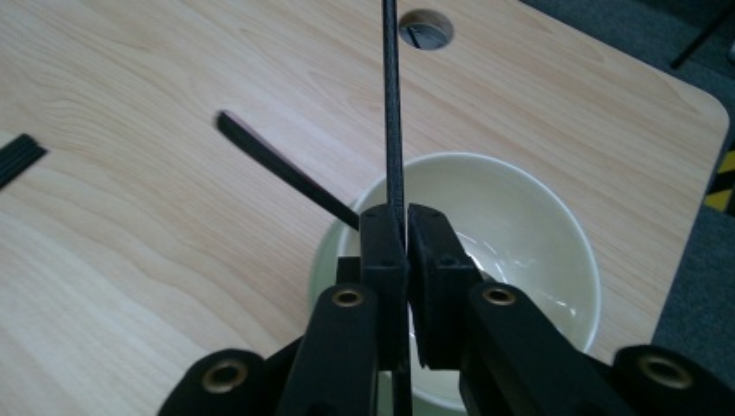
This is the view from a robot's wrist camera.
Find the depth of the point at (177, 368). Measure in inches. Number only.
8.4
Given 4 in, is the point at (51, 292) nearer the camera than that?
no
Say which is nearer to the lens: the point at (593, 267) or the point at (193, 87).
point at (593, 267)
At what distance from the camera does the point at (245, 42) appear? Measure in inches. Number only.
12.2
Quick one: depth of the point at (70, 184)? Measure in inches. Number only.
10.0
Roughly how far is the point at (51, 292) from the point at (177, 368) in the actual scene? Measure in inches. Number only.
3.7
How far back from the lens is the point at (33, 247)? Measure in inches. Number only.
9.3
